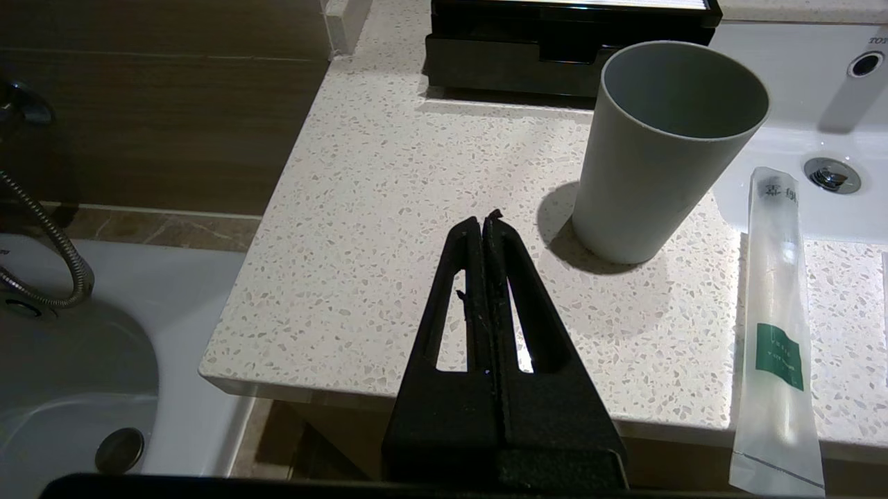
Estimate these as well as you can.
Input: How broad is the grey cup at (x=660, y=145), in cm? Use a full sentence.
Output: The physical width of the grey cup at (x=660, y=145) comes out to 7.5 centimeters.
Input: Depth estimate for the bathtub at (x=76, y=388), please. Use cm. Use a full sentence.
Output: The estimated depth of the bathtub at (x=76, y=388) from the camera is 57.0 centimeters.
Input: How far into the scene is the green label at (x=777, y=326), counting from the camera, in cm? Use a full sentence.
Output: The distance between the lens and the green label at (x=777, y=326) is 24.3 centimeters.
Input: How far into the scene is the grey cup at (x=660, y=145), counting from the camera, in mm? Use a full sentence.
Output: Relative to the camera, the grey cup at (x=660, y=145) sits at a depth of 214 millimeters.
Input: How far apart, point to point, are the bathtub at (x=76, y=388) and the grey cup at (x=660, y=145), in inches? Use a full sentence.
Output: The distance from the bathtub at (x=76, y=388) to the grey cup at (x=660, y=145) is 27.9 inches.
